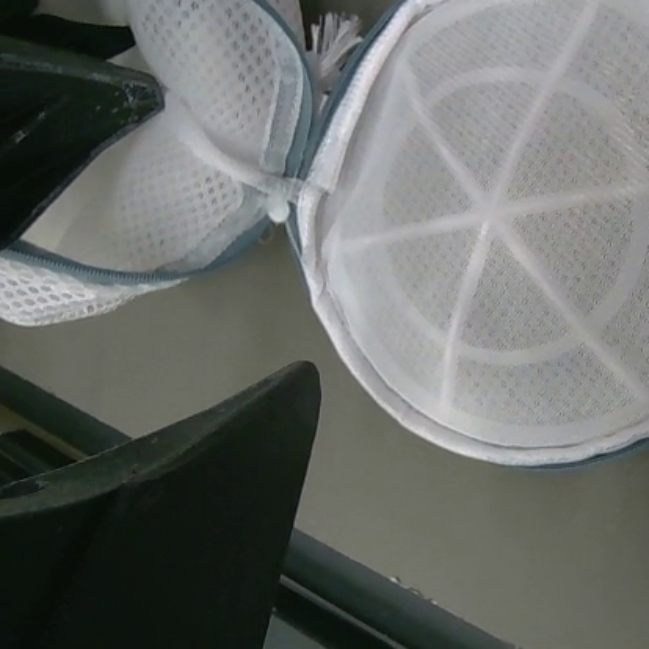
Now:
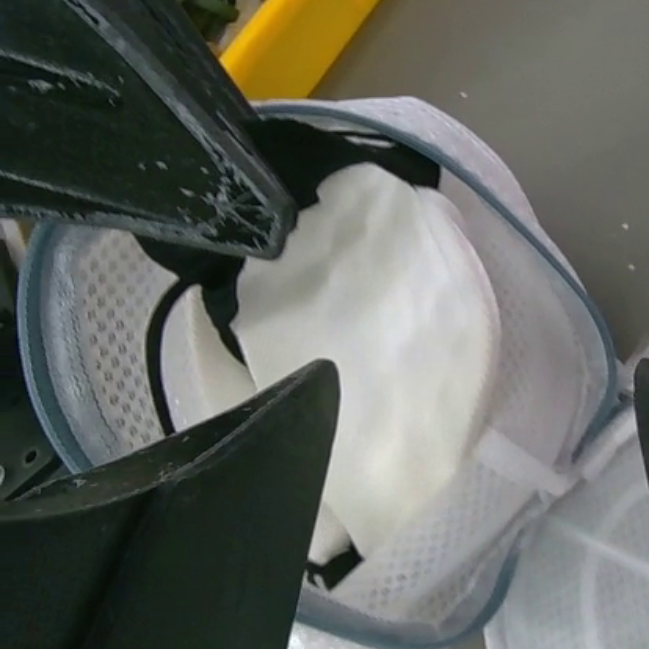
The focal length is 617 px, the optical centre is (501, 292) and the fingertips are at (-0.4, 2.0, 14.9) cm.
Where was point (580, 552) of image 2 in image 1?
[371, 252]
